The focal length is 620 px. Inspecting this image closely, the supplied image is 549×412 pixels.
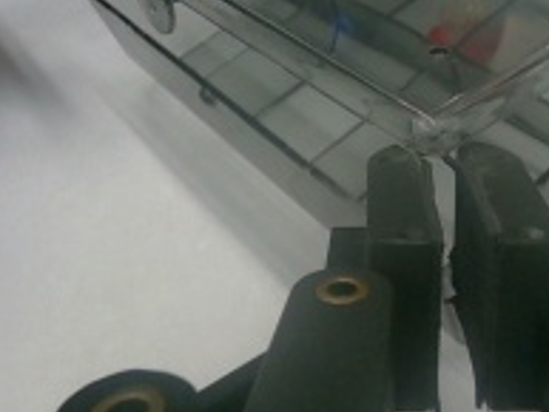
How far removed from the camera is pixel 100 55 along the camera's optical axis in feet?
0.944

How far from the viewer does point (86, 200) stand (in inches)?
9.06

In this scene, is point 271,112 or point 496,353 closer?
point 496,353

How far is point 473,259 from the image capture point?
83 millimetres

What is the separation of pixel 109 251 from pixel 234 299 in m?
0.052

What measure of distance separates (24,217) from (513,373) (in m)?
0.198

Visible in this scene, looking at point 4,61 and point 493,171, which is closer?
point 493,171

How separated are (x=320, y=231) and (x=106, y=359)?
0.226 feet

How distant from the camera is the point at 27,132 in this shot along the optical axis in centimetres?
26.9

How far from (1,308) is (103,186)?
0.165 ft

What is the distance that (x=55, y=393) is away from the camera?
0.604 ft

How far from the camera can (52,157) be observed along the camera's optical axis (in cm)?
25.2

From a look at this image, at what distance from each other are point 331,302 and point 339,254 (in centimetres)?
2.2

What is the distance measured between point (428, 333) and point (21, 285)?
16.9cm

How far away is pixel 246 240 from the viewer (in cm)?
19.2

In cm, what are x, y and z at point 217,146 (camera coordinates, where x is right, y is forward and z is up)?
(-1.9, 22.3, 2.1)

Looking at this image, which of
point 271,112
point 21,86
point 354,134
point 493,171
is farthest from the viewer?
point 21,86

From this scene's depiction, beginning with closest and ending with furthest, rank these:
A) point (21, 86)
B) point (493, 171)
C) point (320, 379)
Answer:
point (320, 379), point (493, 171), point (21, 86)

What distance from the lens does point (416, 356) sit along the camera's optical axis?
0.079 m

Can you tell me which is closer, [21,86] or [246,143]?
[246,143]

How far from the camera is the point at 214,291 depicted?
0.605 feet

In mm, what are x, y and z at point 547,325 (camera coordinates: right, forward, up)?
(35, 75, -15)

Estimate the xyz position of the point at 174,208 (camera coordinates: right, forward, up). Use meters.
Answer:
(-0.031, 0.212, -0.001)
